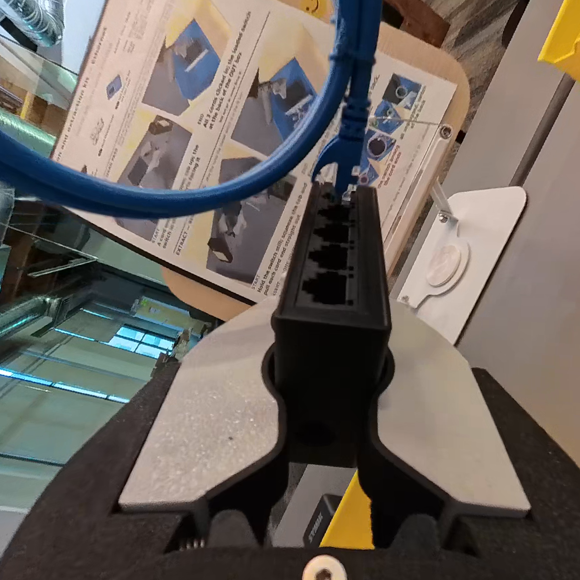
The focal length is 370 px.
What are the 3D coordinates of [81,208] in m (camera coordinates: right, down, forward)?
(-0.050, -0.019, 0.099)

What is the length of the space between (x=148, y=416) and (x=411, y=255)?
568mm

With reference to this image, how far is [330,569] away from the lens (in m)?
0.047

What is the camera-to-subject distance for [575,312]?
0.299 meters

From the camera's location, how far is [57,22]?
117.46 inches

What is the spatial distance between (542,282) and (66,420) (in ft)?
17.151

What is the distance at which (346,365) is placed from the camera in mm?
78

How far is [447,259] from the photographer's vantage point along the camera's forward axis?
482mm

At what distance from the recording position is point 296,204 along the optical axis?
397 millimetres

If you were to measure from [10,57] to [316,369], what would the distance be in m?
3.219

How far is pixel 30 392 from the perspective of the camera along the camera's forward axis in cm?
474.0

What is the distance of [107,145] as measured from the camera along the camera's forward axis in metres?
0.462

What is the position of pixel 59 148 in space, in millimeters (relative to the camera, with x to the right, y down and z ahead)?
(-281, -171, 512)

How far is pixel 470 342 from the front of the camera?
399mm

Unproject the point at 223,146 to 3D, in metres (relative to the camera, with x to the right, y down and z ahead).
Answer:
(-0.064, -0.145, 0.407)
